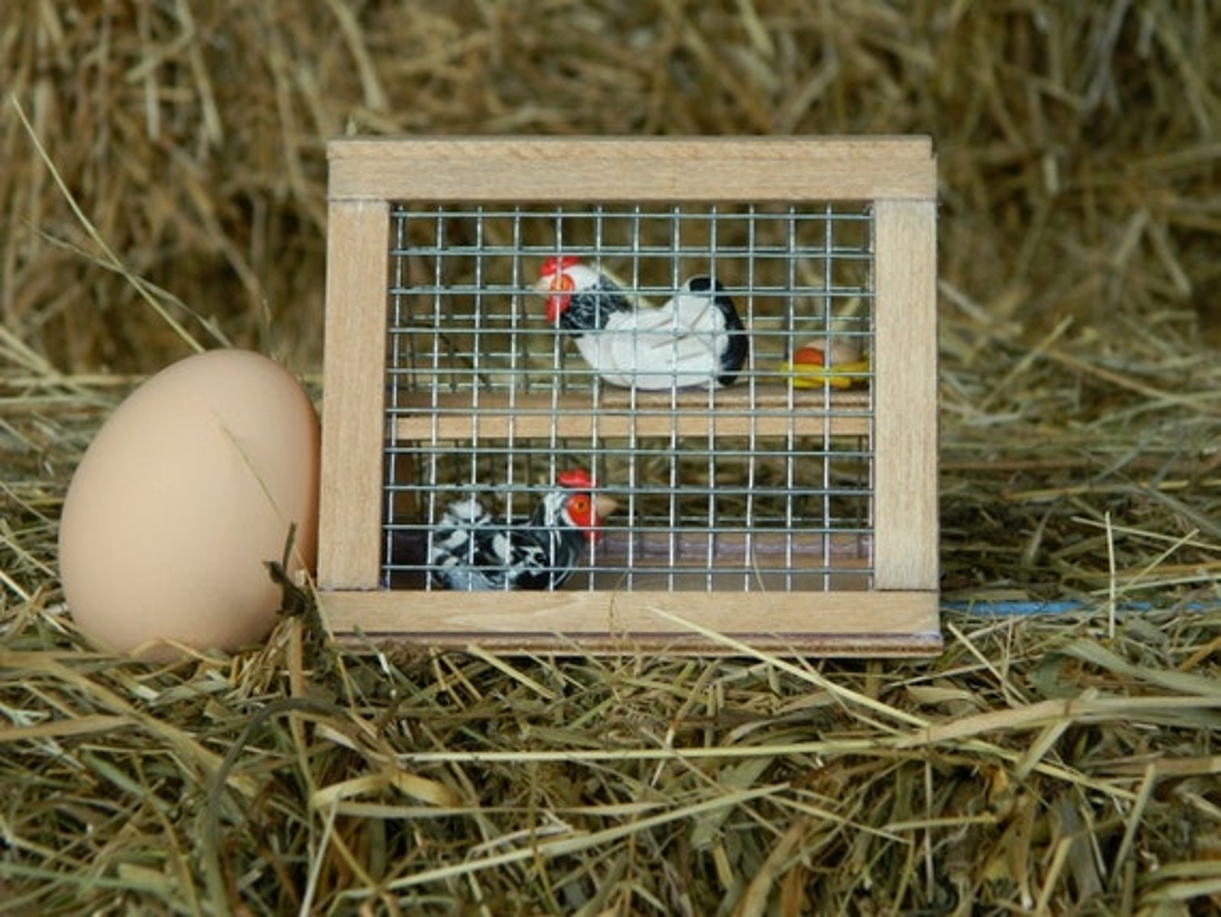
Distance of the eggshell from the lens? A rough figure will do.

about 0.47 metres

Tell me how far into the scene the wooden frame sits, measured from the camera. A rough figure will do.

about 0.47 metres

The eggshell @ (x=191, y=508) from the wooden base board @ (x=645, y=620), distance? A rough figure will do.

about 0.08 metres

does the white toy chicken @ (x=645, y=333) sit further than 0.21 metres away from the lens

yes

